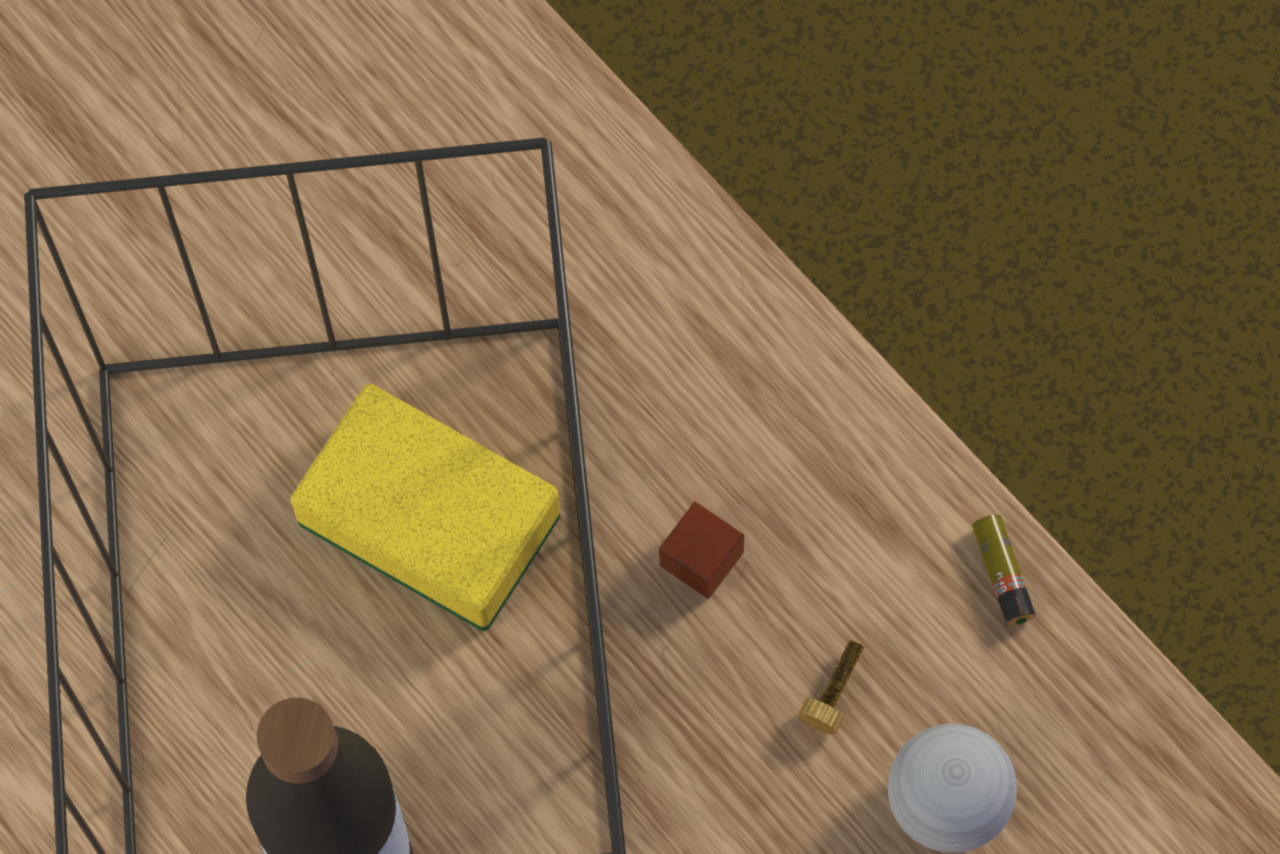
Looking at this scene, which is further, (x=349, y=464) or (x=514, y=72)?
(x=514, y=72)

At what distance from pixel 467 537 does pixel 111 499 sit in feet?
0.565

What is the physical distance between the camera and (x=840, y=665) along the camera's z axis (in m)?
1.633

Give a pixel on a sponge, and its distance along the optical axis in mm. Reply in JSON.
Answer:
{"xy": [426, 506], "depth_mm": 1637}

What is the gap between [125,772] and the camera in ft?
5.337

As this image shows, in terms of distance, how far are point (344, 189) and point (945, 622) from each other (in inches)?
13.99

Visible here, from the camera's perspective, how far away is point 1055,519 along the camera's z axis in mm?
2650

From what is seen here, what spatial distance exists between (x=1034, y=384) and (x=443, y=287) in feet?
3.637

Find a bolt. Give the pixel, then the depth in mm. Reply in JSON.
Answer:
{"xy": [824, 708], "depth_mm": 1618}

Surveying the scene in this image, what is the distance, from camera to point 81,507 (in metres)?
1.566

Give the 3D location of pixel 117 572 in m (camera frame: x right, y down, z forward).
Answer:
(-0.239, 0.067, 1.657)

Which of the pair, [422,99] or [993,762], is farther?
[422,99]

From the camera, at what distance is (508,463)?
5.393 feet

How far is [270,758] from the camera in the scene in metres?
1.395

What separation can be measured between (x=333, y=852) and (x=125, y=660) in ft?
0.721

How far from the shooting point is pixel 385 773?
148.5 centimetres

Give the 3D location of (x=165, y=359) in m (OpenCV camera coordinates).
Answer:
(-0.222, -0.032, 1.696)

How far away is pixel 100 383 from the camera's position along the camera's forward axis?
5.553 ft
